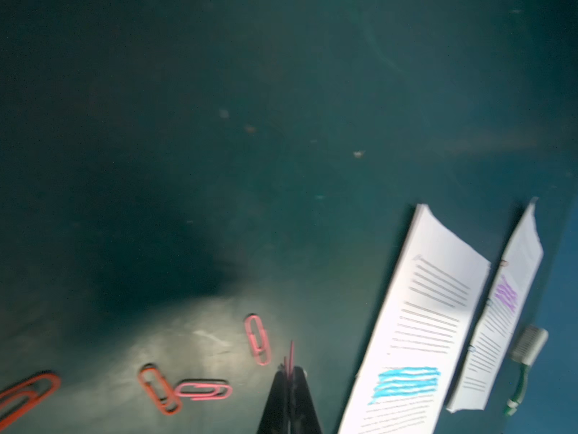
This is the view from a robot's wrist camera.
Of the two, the mat @ (284,150) and the pink paperclip @ (291,357), which is closest to the camera? Reply in plain English.
The mat is the nearer one.
Given point (439,246) and point (297,79), return the one farther from the camera. Reply in plain English.
Point (439,246) is deeper.
please estimate depth for point (188,145)
Reply in plain English.
Roughly 98 mm.
What's the depth to point (80,40)? Reply in plain English.
Roughly 78 mm.
What's the camera's distance to point (398,15)? Reply in plain English.
Estimated at 151 mm.
Can you measure the mat @ (284,150) to the pink paperclip @ (291,357)? Reply in plain English.
Approximately 112 mm.
Is point (427,317) nearer to the point the photo was taken from than point (121,59)?
no
